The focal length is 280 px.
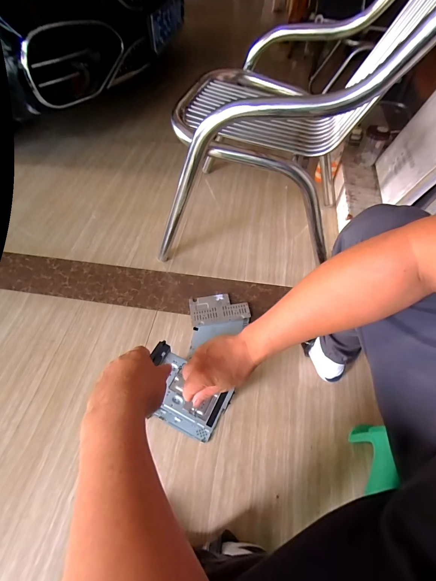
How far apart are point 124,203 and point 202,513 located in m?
1.021

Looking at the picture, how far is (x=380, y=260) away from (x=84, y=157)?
5.098ft

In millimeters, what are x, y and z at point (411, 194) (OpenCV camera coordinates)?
(637, -317, 927)

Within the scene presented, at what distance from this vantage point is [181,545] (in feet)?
0.630

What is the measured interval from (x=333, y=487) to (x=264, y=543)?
184mm

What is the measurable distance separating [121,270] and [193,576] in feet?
2.919

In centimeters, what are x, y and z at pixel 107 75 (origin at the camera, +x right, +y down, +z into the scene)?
(-48.8, -95.3, 124.8)

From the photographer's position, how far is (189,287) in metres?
0.919

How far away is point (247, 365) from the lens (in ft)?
1.277

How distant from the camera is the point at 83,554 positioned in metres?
0.174

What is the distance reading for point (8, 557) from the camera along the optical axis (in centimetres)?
57.2

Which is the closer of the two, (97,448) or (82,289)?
(97,448)

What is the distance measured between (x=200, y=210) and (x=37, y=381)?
80.7 cm

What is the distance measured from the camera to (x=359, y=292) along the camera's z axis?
31.4 centimetres

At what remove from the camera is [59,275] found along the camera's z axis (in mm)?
960

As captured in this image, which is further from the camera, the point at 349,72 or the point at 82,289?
the point at 349,72

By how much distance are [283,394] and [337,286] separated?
50.7 cm

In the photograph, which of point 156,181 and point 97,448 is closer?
point 97,448

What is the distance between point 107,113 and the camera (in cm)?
131.3

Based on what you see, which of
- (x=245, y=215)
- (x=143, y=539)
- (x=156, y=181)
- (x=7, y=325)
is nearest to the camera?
(x=143, y=539)

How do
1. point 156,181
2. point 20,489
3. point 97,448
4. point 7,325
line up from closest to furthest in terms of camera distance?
point 97,448 < point 20,489 < point 7,325 < point 156,181

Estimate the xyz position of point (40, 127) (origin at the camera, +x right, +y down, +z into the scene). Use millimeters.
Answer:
(-784, -721, 1245)

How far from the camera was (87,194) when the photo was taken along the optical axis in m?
1.249
